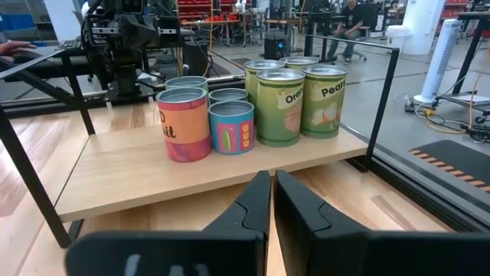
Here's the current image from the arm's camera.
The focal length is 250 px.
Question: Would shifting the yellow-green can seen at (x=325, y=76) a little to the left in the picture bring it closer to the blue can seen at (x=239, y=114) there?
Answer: yes

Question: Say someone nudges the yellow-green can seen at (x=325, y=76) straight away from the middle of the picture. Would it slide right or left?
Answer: right

